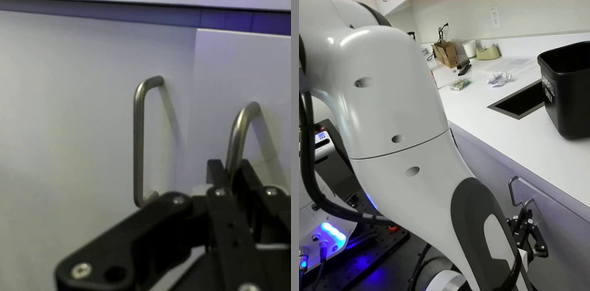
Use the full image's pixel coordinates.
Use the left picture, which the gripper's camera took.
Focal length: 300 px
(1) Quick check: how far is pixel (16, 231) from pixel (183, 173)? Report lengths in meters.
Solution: My estimate is 0.353 m.
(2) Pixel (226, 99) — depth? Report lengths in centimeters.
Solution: It's 19.1 cm away.
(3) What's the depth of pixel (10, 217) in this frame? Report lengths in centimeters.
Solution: 48.5 cm from the camera.
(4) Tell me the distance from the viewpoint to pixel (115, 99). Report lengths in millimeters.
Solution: That's 269 mm.
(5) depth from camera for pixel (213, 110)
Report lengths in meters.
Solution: The depth is 0.199 m.
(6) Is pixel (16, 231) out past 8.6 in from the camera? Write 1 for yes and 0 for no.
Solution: 1
